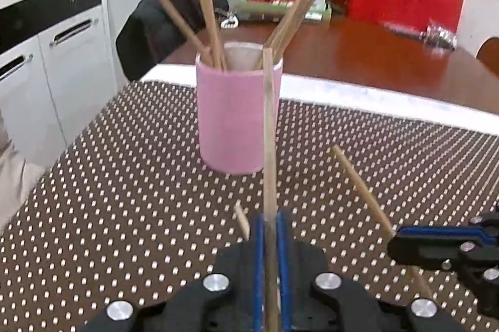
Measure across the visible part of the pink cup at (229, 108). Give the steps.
Real size ~ 13.5 cm
Opposite edges: (229, 42), (230, 174)
Size in the image = sqrt((230 - 229)**2 + (174 - 42)**2) = 132 px
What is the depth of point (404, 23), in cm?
94.4
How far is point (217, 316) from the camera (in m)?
0.070
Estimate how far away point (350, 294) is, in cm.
7.4
